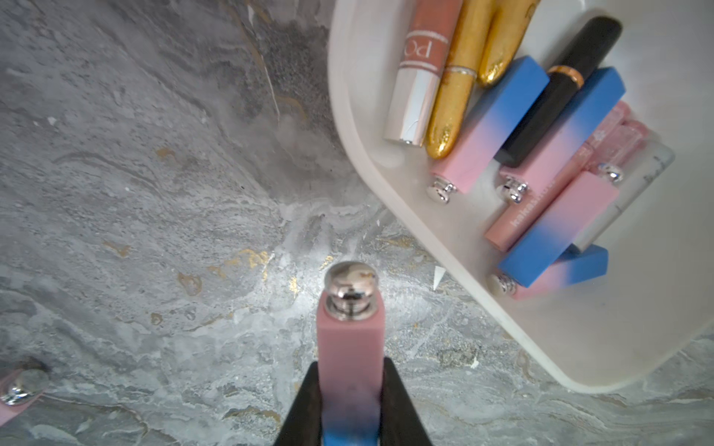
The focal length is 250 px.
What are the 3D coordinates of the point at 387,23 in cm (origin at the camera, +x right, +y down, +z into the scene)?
(1.9, -10.1, 13.1)

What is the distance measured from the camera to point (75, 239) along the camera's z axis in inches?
5.57

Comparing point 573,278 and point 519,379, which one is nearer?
point 573,278

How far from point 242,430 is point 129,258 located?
0.152 m

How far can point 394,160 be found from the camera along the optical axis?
5.97 inches

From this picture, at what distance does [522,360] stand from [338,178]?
0.224m

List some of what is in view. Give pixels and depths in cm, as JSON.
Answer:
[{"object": "lipstick", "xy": [350, 347], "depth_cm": 7.2}]

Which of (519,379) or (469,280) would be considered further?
(519,379)

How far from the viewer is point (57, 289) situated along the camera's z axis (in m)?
0.148

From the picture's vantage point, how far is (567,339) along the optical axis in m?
0.171

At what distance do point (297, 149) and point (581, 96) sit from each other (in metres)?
0.160

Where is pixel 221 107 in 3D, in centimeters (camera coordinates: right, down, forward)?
(-6.8, -6.0, 13.3)

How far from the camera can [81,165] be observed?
0.131 meters

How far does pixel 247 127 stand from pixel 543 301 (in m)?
0.228

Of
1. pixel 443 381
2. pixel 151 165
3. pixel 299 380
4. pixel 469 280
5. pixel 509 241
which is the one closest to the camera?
pixel 469 280

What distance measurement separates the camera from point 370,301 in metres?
0.072

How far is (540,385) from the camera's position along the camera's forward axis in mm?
236

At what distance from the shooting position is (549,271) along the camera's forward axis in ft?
0.554
